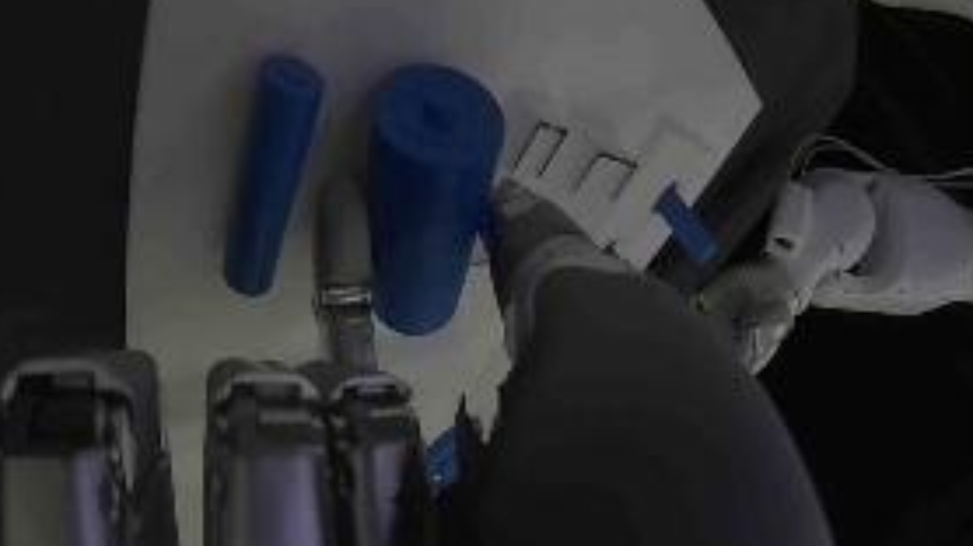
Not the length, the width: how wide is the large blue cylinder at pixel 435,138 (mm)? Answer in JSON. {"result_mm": 29}
